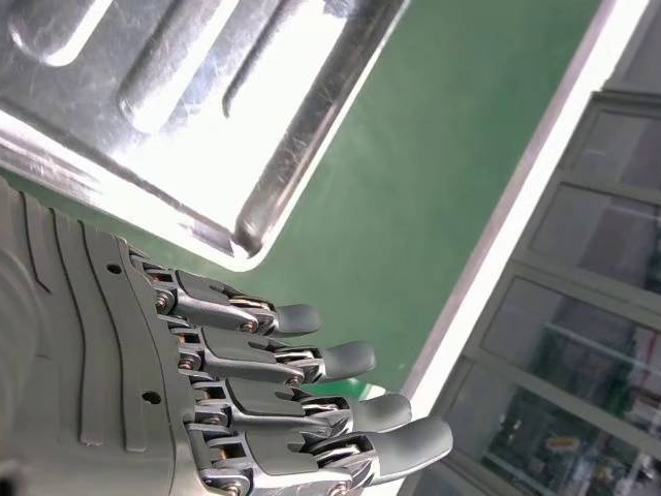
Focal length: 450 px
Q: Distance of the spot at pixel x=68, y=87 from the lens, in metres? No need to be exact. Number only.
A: 0.17
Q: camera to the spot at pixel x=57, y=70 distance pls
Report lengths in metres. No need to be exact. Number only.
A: 0.17
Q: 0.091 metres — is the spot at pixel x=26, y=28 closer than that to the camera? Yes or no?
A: no
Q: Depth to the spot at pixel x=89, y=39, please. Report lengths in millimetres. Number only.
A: 173
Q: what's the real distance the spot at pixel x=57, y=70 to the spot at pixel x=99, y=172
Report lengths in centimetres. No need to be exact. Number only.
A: 4
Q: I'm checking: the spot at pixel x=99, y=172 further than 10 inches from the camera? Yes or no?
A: no
